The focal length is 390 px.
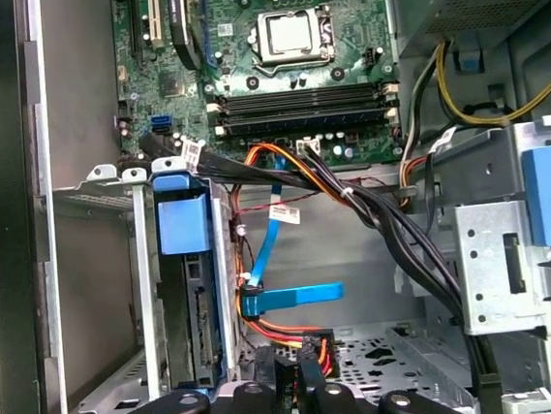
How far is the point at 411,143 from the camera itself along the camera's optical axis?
32.4cm

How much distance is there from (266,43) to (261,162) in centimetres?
10.9

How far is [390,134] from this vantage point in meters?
0.335

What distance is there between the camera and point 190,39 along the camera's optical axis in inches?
10.98

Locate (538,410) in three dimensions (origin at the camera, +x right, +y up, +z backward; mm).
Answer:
(118, -91, -173)

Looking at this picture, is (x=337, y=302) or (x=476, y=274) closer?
(x=476, y=274)

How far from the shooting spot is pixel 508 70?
349mm

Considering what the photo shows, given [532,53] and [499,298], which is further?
[532,53]

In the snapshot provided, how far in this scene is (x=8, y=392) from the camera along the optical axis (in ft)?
0.542

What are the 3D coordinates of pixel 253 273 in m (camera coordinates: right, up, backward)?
(-0.016, -0.049, -0.279)

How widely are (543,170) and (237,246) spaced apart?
0.179 metres

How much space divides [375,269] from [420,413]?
0.244m

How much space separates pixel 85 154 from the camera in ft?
0.850

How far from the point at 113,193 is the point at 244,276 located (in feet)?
0.336

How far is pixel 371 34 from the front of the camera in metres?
0.341

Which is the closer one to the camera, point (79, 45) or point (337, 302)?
point (79, 45)

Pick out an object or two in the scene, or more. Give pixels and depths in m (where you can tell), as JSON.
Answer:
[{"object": "disk", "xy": [187, 297], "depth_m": 0.191}, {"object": "cable connector", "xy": [292, 359]}]

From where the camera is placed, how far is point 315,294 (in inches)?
8.78
